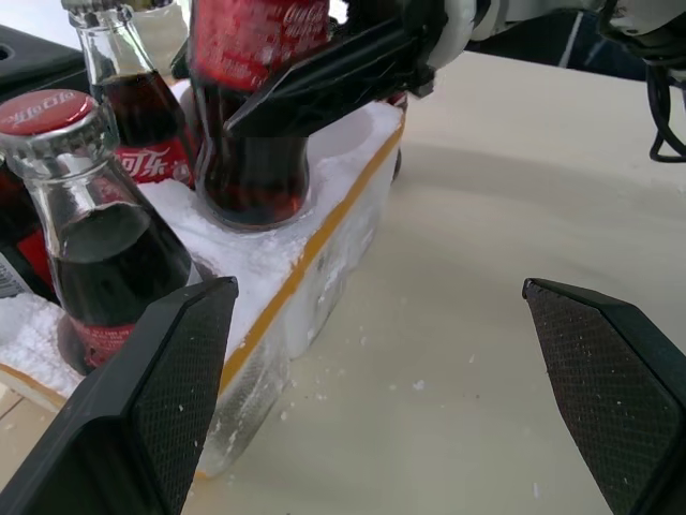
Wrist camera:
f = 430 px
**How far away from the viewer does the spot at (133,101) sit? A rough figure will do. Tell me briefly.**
Somewhere near 22 cm.

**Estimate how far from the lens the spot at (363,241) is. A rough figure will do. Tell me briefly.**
Approximately 31 cm.

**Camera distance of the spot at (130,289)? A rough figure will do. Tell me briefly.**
Looks like 15 cm.

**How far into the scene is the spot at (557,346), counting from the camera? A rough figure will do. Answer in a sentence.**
It's roughly 9 cm from the lens.

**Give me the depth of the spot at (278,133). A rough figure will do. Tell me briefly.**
Approximately 15 cm.

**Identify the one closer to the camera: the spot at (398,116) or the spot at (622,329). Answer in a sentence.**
That would be the spot at (622,329).

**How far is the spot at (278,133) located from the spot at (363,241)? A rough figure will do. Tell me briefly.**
Somewhere around 17 cm.

